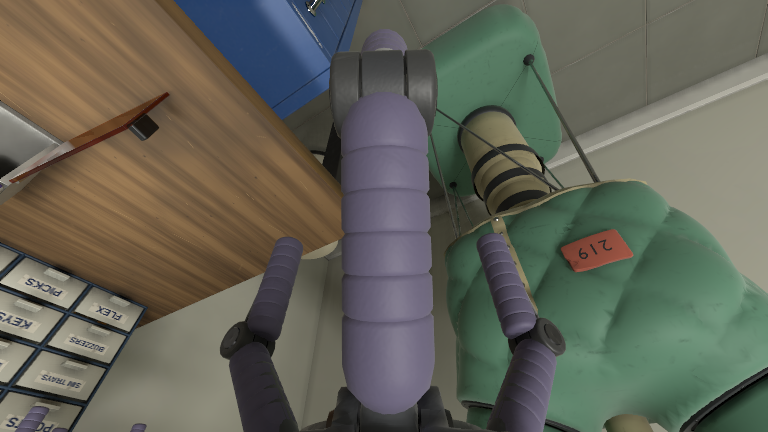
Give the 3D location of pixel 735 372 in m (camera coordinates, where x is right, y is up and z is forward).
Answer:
(0.335, -0.149, 0.288)

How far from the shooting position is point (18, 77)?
299mm

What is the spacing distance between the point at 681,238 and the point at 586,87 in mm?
915

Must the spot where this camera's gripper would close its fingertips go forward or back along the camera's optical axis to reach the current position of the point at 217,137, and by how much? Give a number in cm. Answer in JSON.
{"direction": "forward", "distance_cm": 21.3}

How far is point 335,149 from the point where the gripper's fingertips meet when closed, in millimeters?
462

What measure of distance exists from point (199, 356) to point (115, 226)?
0.565 meters

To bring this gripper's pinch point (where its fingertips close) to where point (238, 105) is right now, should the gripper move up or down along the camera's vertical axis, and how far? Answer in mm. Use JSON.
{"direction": "up", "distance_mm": 109}

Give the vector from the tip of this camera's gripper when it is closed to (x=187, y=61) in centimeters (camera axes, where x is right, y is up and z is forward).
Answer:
(-19.0, 14.0, 15.7)

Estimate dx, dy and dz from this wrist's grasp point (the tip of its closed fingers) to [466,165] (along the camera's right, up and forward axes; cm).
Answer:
(28.0, 16.5, 90.0)

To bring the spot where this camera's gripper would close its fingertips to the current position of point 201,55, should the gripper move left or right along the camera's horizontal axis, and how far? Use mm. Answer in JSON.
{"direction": "left", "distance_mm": 175}

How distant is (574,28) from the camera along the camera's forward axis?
3.030 ft

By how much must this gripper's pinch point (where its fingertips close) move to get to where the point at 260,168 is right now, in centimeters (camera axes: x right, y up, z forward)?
(-15.5, 5.1, 24.3)

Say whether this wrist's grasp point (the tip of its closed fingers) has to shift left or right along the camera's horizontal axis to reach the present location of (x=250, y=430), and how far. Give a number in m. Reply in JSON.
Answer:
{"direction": "left", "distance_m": 0.039}

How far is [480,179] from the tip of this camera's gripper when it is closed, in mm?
683

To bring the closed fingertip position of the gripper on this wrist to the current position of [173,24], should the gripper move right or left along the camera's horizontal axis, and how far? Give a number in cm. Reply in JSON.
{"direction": "left", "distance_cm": 18.9}

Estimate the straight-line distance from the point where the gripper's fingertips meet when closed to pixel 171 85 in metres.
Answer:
0.303

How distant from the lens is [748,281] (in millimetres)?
333

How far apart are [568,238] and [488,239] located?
331 mm

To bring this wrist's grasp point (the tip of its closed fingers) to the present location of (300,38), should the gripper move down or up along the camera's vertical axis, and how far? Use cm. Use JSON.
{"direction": "up", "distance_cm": 22.2}

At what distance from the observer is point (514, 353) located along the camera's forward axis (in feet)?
0.363
